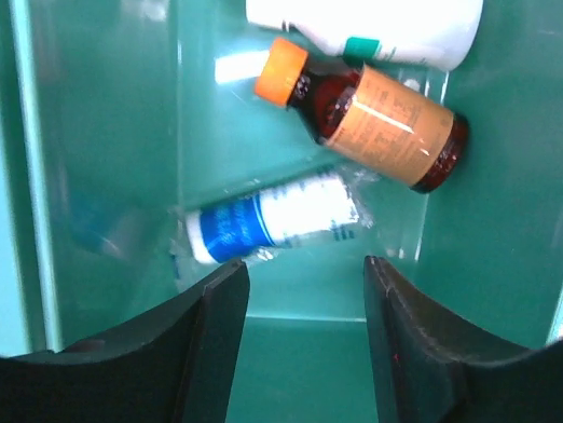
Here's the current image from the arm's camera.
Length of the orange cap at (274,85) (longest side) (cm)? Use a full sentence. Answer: A ruler laid along the orange cap at (274,85) would read about 2.7 cm.
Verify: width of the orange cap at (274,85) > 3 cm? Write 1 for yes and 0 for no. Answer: 0
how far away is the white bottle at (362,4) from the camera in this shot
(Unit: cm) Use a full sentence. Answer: Judging by eye, the white bottle at (362,4) is 17.2 cm from the camera.
